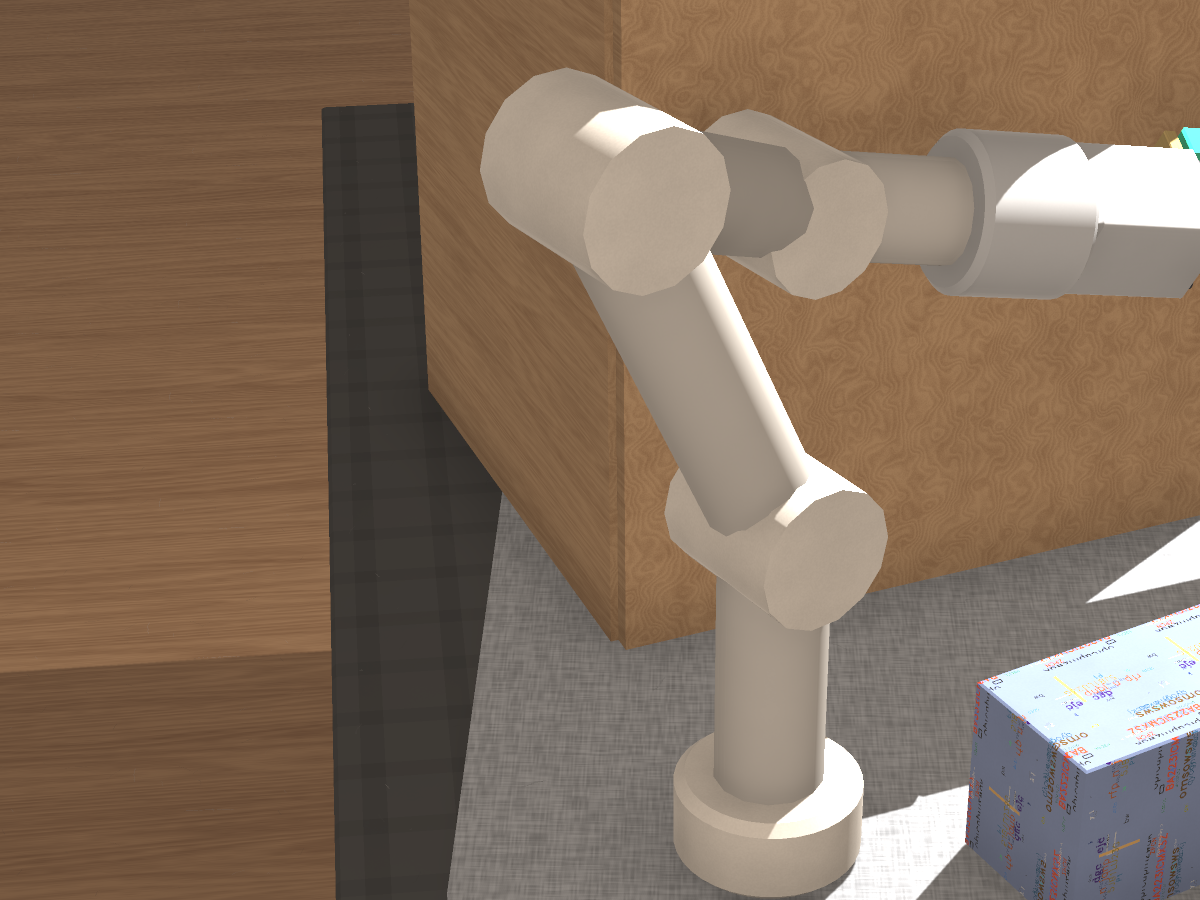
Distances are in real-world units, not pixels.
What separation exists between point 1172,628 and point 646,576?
0.226 metres

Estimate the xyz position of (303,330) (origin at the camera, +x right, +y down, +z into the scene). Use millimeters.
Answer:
(-347, -140, 2997)

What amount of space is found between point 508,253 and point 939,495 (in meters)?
0.217

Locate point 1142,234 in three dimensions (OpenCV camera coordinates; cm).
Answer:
(20.8, -8.3, 98.0)

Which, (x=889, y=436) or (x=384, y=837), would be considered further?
(x=889, y=436)

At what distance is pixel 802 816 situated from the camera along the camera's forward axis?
36.74 inches

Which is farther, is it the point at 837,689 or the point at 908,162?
the point at 837,689

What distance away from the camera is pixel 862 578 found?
897mm

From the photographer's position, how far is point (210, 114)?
357.9 cm

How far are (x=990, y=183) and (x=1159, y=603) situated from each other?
0.254 m

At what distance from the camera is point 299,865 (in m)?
2.139

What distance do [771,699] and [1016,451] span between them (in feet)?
0.835

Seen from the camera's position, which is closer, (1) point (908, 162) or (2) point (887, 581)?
(1) point (908, 162)

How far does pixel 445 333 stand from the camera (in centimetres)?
124.6

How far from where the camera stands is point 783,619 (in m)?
0.882

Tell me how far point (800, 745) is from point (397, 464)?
0.361 meters

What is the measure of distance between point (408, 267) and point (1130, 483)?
0.452 m

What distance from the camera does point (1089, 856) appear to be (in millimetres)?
909

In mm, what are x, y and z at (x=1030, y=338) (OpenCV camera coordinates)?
(184, -48, 1094)

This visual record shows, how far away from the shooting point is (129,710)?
233.6 centimetres

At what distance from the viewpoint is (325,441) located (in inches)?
108.90
